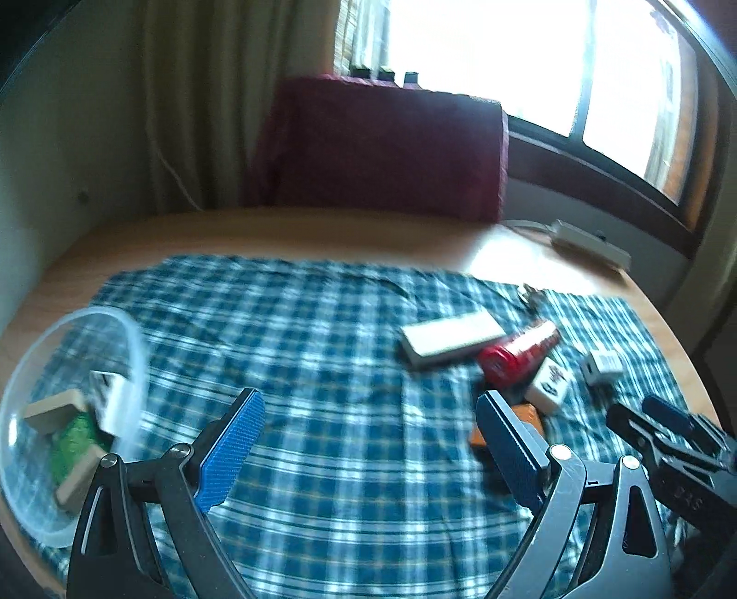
1. Of point <347, 455> and point <343, 160>, which one is farther from the camera? Answer in JSON.
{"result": "point <343, 160>"}
2. Between point <516, 298> and point <450, 362>, which is at greater depth? Answer in JSON.
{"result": "point <516, 298>"}
3. Camera distance of point <286, 419>? (Unit: centimeters) Answer in JSON.
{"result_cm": 17.1}
4. Which is more close to camera, point <137, 221> or point <390, 280>? Answer in JSON.
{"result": "point <390, 280>"}
